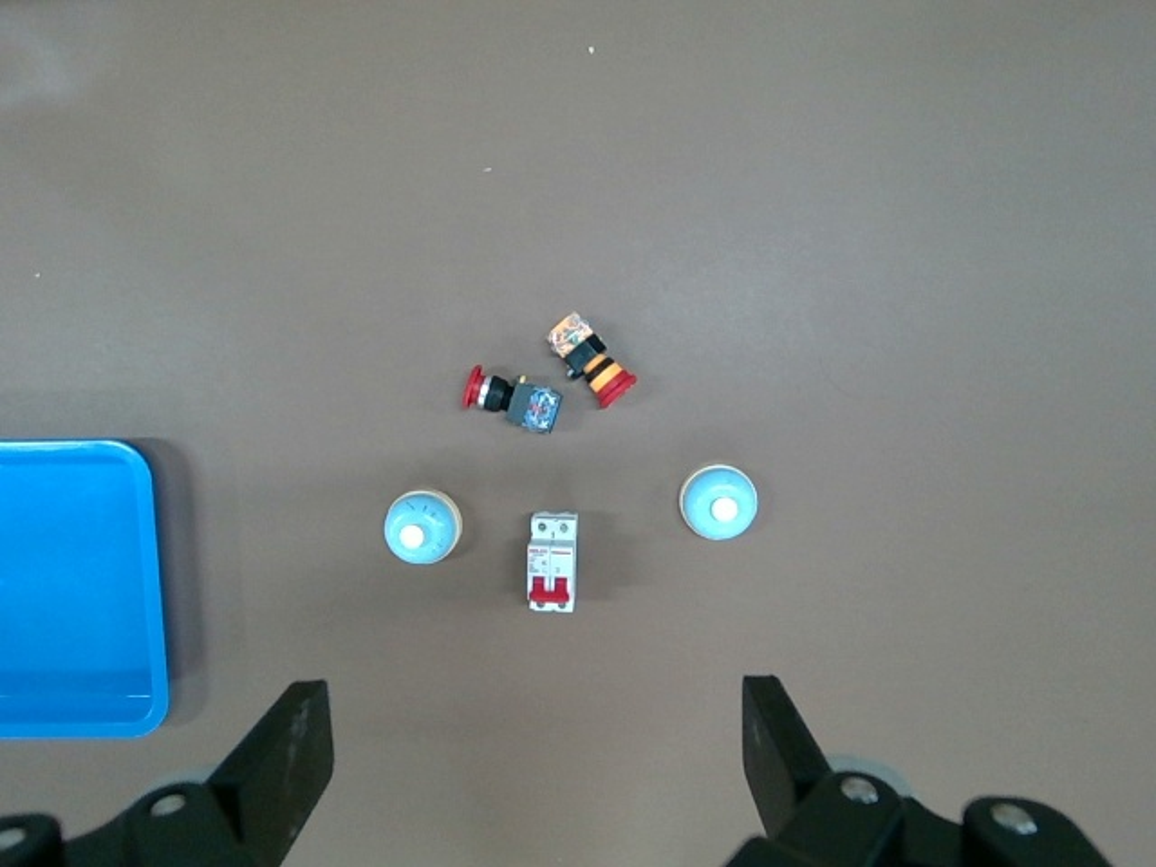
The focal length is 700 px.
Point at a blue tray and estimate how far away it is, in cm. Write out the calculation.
Pixel: (82, 622)
Opposite edges: (83, 441), (83, 736)
Size in the image = 736 - 441 = 295 px
Physical size ~ 26.3 cm
Depth = focal length * physical size / size in the image = 700 * 26.3 / 295 = 62.4 cm
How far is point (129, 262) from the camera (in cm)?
59.7
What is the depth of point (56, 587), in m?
0.625
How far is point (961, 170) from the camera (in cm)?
56.1
